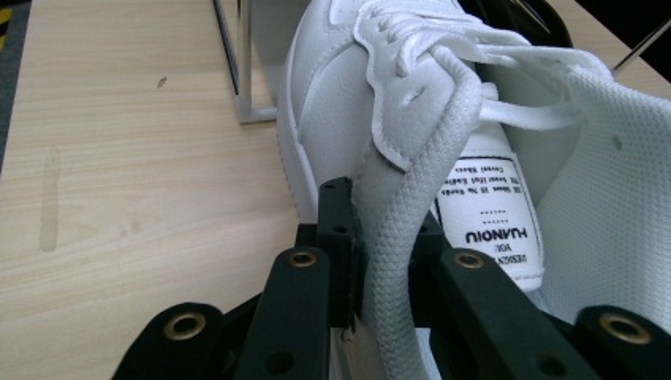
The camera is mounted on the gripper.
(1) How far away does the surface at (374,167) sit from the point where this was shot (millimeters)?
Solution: 90 millimeters.
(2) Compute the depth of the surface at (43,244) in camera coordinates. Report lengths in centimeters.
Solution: 22.4 centimeters.
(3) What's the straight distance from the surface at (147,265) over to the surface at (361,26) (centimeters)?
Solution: 20.1 centimeters.
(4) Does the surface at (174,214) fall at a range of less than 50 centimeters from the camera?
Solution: Yes.
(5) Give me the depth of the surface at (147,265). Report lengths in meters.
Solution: 0.229 meters.
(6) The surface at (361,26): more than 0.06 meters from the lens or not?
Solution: Yes.
